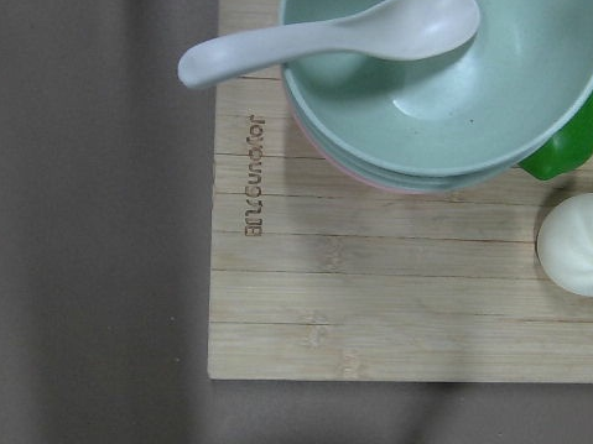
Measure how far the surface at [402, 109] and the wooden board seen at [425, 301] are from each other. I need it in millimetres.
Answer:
Roughly 123 mm in a straight line.
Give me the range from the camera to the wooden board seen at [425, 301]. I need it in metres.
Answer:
About 0.347 m from the camera.
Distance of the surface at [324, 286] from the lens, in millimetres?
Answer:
345 mm from the camera.
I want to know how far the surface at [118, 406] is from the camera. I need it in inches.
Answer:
Around 13.7 in.
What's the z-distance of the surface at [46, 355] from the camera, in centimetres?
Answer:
Somewhere near 34.7 cm.
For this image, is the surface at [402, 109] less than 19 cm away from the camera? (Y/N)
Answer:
N
